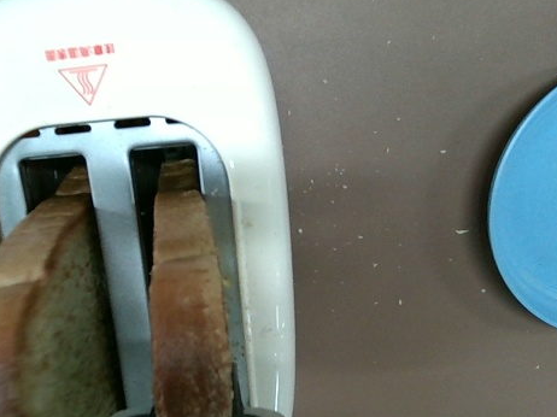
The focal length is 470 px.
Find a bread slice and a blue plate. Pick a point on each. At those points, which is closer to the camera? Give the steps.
Bread slice: pixel (188, 322), depth ≈ 11.0 cm
Blue plate: pixel (550, 212), depth ≈ 33.2 cm
Depths: 11.0 < 33.2
Closer: bread slice
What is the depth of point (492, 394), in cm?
36.9
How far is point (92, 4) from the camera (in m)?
0.158
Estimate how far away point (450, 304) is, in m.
0.353
